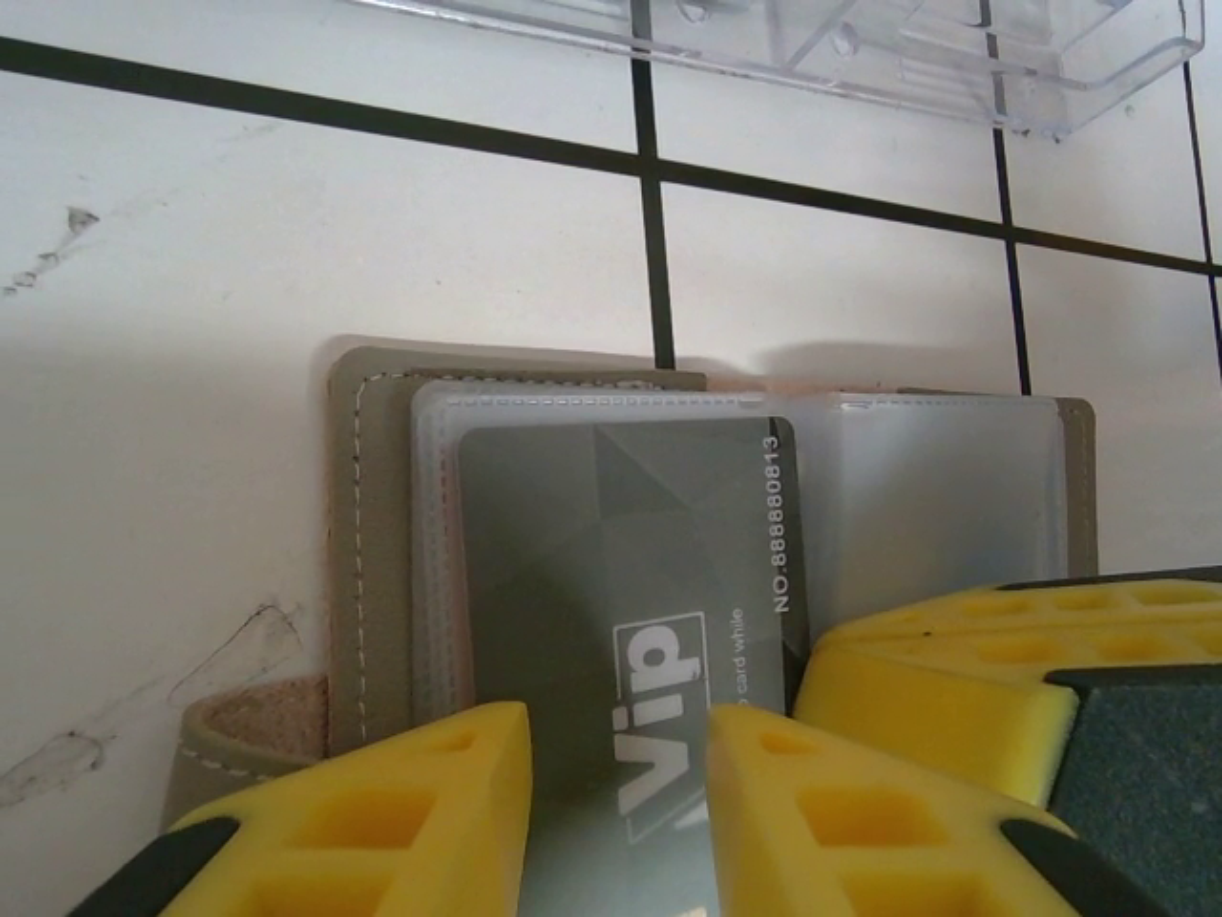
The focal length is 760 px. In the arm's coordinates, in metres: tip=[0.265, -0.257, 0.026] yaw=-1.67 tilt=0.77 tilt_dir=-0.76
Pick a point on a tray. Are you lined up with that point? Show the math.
Tray: at (917, 58)
Where the gripper would land, going straight down: (588, 726)
Offset right in the image: about 0.084 m
Offset up in the image: about 0.129 m
Image right, in the arm's axes = (cos(yaw), sin(yaw)) = (cos(-1.67), sin(-1.67)) = (-0.099, -0.995)
Image up, in the arm's axes = (-sin(yaw), cos(yaw)) = (0.995, -0.099)
Move = offset right * image right + offset up * image up = 0.084 * (-0.099, -0.995) + 0.129 * (0.995, -0.099) = (0.120, -0.096) m
Goal = tip + move = (0.265, -0.257) + (0.120, -0.096) = (0.385, -0.353) m
Distance to move = sqrt(0.120^2 + (-0.096)^2) = 0.154 m
Lined up (within 0.02 m)? 0.154 >= 0.02, so no
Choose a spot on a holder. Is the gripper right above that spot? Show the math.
Holder: at (373, 554)
Where the gripper would land, going straight down: (588, 726)
Offset right in the image: about -0.027 m
Offset up in the image: about 0.022 m
Image right, in the arm's axes = (cos(yaw), sin(yaw)) = (cos(-1.67), sin(-1.67)) = (-0.099, -0.995)
Image up, in the arm's axes = (-sin(yaw), cos(yaw)) = (0.995, -0.099)
Move = offset right * image right + offset up * image up = -0.027 * (-0.099, -0.995) + 0.022 * (0.995, -0.099) = (0.025, 0.025) m
Goal = tip + move = (0.265, -0.257) + (0.025, 0.025) = (0.290, -0.232) m
Distance to move = sqrt(0.025^2 + 0.025^2) = 0.035 m
Lined up (within 0.02 m)? 0.035 >= 0.02, so no
